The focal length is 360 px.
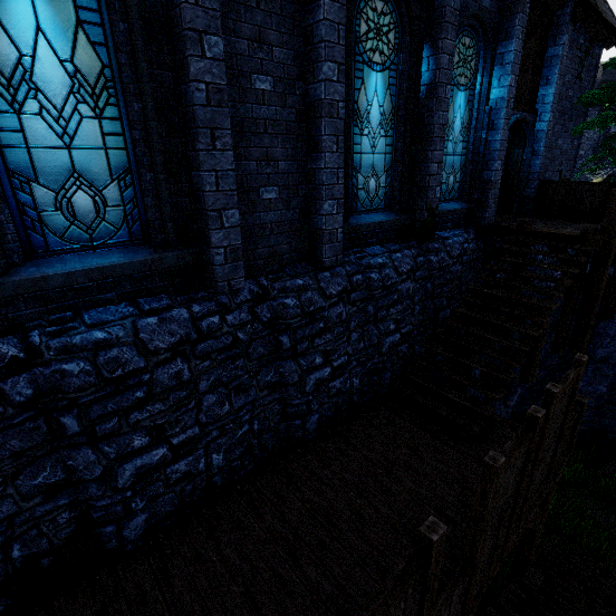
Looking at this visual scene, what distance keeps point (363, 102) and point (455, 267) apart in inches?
177

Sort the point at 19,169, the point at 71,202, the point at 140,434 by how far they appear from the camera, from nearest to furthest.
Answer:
1. the point at 19,169
2. the point at 71,202
3. the point at 140,434

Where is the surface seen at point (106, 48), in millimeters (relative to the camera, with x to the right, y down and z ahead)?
(-2183, -2828, 3971)

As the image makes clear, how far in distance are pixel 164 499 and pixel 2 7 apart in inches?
223

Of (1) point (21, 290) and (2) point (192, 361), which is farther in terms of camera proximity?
(2) point (192, 361)

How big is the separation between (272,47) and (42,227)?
380 cm

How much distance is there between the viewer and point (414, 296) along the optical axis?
7883 millimetres

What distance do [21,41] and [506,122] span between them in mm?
9646

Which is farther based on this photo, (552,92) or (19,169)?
(552,92)

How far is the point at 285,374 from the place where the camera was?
19.8 ft

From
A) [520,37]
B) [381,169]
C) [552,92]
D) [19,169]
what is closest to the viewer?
[19,169]

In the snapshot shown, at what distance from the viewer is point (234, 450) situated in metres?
5.61

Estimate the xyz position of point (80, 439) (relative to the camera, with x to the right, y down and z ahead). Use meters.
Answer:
(-2.60, 1.51, 4.27)

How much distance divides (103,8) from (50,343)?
3628 mm

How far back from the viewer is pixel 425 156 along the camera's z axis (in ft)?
24.3

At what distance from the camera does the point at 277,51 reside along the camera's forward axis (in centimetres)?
507

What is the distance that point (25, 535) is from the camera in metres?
4.15

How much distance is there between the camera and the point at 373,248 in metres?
7.47

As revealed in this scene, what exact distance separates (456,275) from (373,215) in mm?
3136

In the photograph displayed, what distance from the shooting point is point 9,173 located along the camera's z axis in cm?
379

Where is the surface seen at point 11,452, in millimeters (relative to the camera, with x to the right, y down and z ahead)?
(-3092, 1511, 3929)

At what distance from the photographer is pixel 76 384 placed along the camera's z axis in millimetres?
4097
